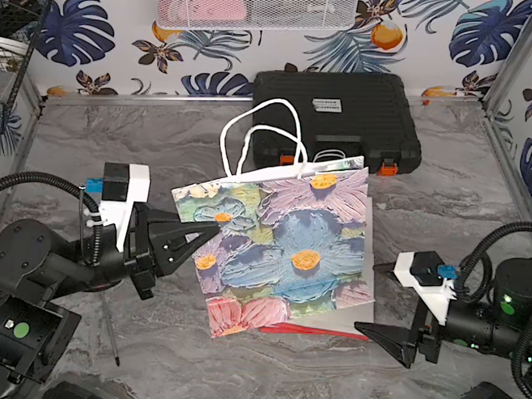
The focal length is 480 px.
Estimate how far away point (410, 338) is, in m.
0.561
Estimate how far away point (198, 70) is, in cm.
121.7
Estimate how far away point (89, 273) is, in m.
0.517
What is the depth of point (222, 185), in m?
0.506
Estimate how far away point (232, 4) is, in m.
0.892
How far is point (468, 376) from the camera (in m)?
0.818
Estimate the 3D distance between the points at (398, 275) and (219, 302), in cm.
25.2
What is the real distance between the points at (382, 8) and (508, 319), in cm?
75.1
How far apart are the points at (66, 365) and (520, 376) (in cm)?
69.9
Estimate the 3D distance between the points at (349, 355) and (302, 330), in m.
0.091
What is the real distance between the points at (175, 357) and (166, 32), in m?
0.708
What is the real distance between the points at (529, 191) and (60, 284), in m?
1.072
